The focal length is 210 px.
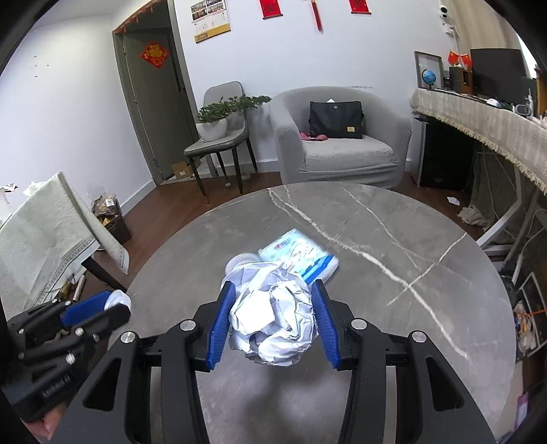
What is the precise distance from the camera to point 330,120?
1.07 meters

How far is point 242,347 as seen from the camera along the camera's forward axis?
91 millimetres

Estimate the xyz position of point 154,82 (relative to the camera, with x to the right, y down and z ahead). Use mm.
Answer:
(-1366, -1710, 1685)

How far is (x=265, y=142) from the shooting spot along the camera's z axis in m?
1.60

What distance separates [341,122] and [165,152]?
6.644 ft

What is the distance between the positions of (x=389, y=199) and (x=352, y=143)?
0.85 metres

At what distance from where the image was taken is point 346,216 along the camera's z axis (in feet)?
0.92

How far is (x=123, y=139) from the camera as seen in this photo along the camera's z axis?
63.94 inches

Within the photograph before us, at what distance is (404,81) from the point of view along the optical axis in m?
0.98

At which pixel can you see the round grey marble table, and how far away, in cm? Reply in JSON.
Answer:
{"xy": [392, 259], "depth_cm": 20.5}

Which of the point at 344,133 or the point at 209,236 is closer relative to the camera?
the point at 209,236

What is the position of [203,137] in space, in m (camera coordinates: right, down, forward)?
(-0.476, -0.644, 1.297)

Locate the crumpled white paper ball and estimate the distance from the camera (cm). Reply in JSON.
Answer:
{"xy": [273, 321], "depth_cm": 9.4}

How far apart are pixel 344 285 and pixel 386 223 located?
0.12m

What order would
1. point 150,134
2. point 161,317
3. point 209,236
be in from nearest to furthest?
point 161,317 → point 209,236 → point 150,134

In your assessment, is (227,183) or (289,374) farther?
(227,183)

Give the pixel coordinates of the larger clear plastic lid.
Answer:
(239, 262)

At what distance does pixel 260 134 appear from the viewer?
61.53 inches

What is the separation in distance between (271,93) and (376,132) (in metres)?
0.81

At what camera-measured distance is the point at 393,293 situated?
17.4 cm
